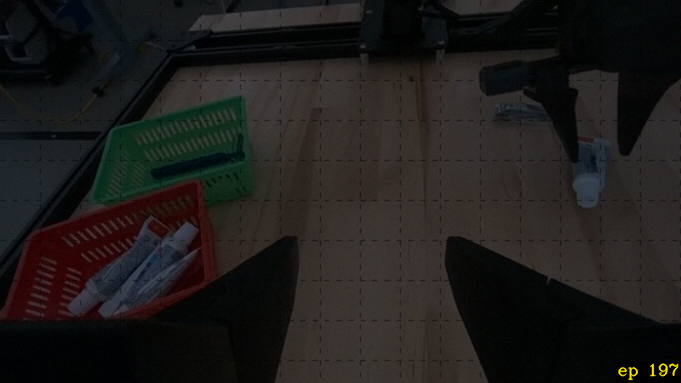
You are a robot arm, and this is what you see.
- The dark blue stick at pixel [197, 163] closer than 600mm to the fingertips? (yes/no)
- Yes
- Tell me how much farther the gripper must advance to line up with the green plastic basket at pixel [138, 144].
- Approx. 292mm.
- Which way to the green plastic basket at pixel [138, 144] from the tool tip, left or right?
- Confirmed: left.
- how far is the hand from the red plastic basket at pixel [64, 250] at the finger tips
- Around 336mm to the red plastic basket at pixel [64, 250].
